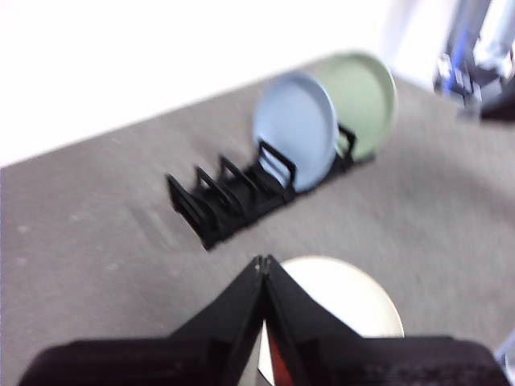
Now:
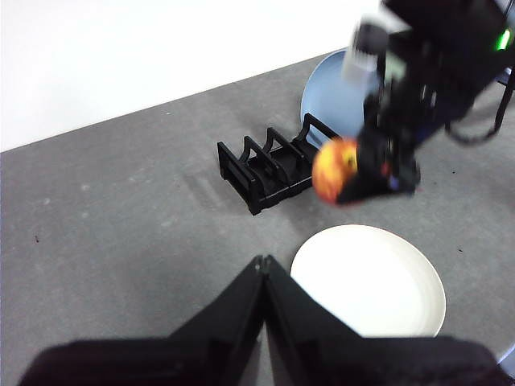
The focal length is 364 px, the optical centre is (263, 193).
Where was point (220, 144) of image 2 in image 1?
[168, 176]
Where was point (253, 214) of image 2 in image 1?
[208, 250]
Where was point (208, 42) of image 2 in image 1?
[156, 65]
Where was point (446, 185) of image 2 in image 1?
[401, 208]
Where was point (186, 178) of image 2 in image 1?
[135, 213]
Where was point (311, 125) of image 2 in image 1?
[266, 151]
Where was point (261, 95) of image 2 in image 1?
[215, 117]
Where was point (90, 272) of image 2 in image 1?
[26, 329]
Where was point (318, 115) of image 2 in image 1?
[271, 140]
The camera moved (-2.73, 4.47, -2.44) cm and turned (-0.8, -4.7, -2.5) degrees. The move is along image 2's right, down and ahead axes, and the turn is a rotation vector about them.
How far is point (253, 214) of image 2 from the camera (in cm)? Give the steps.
Match in image 1: (208, 250)
Lens distortion: small
Without the rotation = (208, 250) rotated by (0.8, 4.7, 2.5) degrees = (236, 243)
Disparity in y = 243 − 214 = 29 px
Pixels from centre = 243 − 193 = 50 px
Depth = (focal length × move down − pixels from centre × move ahead) ÷ disparity = (364 × 4.47 − 50 × (-2.44)) ÷ 29 = (1627.08 − (-122)) ÷ 29 = 1749.08 ÷ 29 = 60.3 cm
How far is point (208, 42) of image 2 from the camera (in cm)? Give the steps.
Match in image 1: (156, 65)
Lens distortion: small
Without the rotation = (156, 65) rotated by (0.8, 4.7, 2.5) degrees = (193, 58)
Disparity in y = 58 − 42 = 16 px
Pixels from centre = 58 − 193 = -135 px
Depth = (focal length × move down − pixels from centre × move ahead) ÷ disparity = (364 × 4.47 − (-135) × (-2.44)) ÷ 16 = (1627.08 − 329.4) ÷ 16 = 1297.68 ÷ 16 = 81.1 cm
